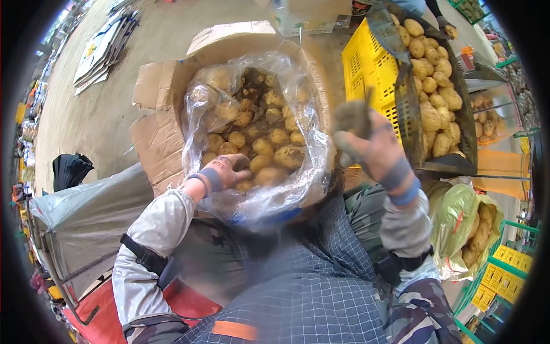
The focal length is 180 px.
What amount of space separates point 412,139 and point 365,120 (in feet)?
0.82

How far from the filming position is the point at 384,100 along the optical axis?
17.99 inches

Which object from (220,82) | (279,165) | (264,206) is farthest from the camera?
(279,165)

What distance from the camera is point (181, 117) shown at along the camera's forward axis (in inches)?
18.34

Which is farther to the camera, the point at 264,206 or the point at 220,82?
the point at 220,82

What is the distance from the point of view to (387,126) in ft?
0.60

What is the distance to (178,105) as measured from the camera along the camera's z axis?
45.3 centimetres

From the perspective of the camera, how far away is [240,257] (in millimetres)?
380

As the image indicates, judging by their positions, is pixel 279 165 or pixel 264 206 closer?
pixel 264 206

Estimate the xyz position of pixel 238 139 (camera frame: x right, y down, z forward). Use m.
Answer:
(-0.128, -0.113, 0.542)

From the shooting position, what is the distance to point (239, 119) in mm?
534

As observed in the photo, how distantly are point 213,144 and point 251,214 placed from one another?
0.30 meters

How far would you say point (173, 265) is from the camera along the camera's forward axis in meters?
0.26

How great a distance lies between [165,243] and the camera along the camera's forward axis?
24.0cm

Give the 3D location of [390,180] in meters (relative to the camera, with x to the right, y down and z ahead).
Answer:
(0.134, 0.005, 0.181)

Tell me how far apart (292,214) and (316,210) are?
262 millimetres

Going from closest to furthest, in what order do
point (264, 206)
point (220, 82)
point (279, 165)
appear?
point (264, 206)
point (220, 82)
point (279, 165)

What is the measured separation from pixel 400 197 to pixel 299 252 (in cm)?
28.2

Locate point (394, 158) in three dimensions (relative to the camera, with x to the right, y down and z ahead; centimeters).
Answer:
(13.7, -2.0, 17.6)

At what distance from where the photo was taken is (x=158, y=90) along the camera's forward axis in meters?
0.38

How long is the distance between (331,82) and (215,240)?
0.93m

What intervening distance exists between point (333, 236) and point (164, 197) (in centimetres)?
40.7
